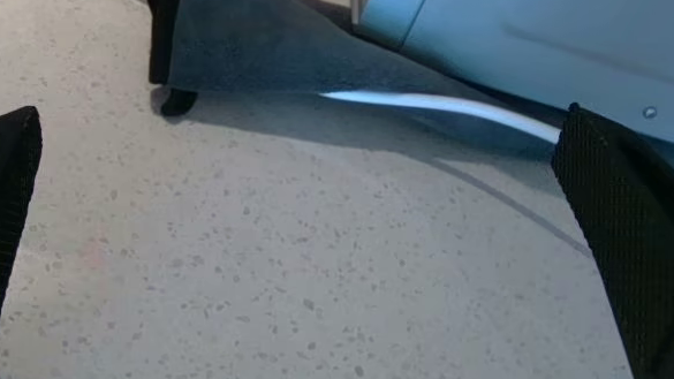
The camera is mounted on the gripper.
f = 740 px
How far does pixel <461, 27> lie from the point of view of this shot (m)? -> 0.427 m, roughly.
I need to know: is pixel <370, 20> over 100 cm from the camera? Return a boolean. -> false
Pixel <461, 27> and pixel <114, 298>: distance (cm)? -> Approximately 24.9 cm.
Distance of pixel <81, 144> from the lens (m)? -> I'd say 0.342 m.
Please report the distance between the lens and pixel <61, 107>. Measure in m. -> The depth is 0.354 m.
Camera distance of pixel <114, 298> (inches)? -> Roughly 11.4 in.
